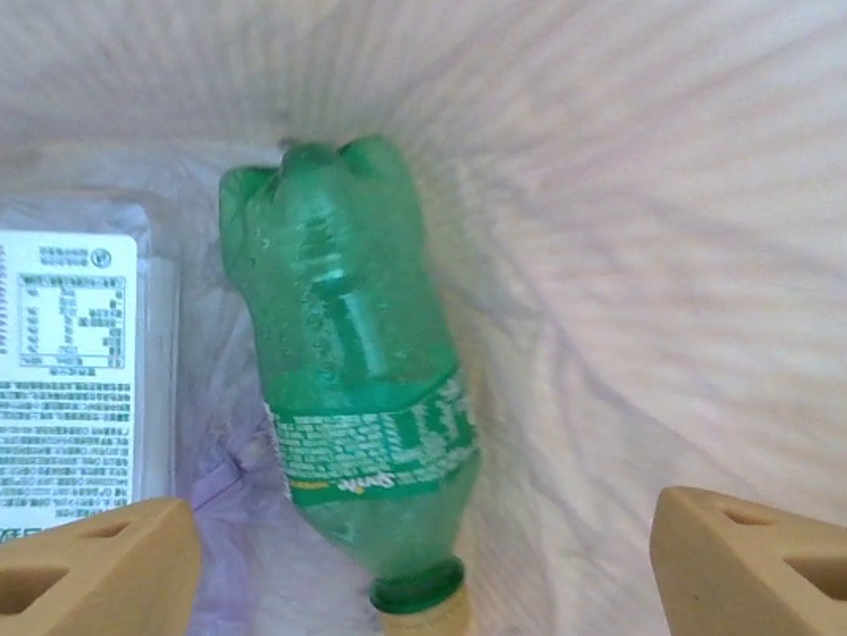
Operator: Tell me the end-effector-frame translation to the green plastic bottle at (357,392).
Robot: 1.7 cm left, then 2.7 cm down, then 7.1 cm forward.
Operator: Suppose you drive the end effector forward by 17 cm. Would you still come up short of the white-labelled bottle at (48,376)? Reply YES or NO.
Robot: NO.
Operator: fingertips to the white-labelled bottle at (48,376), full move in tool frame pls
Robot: 10.4 cm left, then 2.5 cm down, then 7.5 cm forward.
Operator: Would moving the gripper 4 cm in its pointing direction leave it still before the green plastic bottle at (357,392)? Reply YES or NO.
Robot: YES.
